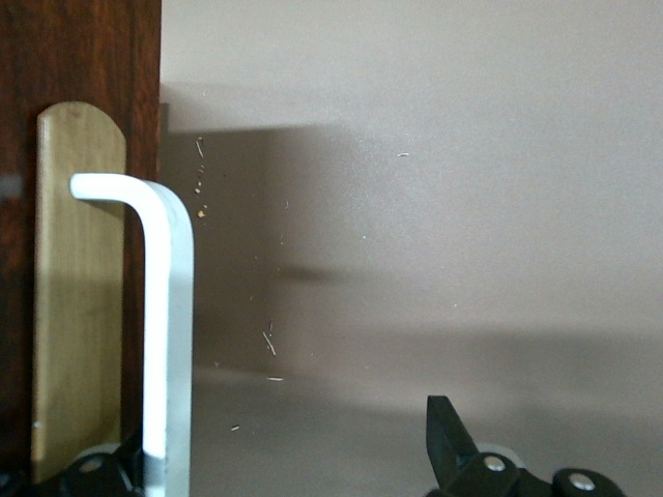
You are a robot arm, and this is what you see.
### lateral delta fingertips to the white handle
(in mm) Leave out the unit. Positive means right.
-36

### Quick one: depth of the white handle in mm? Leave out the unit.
108

